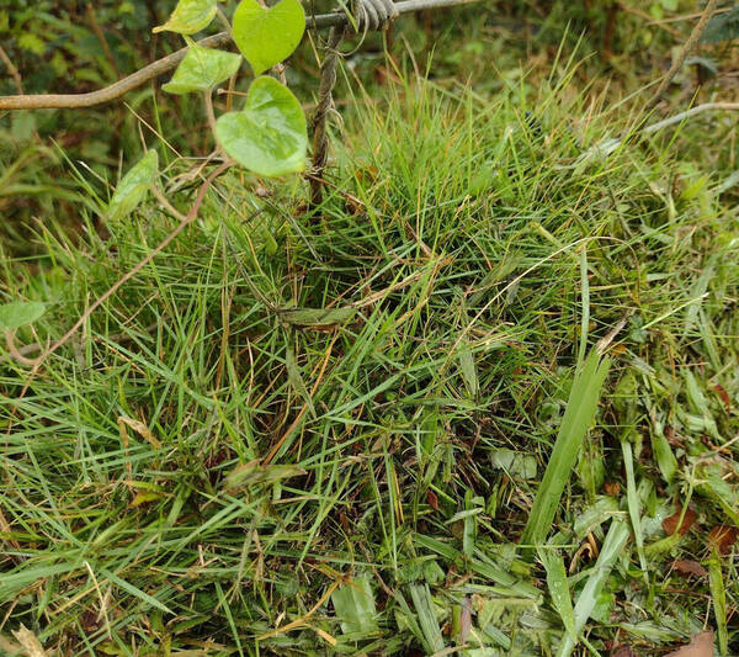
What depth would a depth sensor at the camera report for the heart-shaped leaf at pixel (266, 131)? 45.4 cm
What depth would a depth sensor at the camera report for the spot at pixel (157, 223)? 66.4 cm
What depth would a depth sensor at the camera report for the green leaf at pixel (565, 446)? 53.8 cm
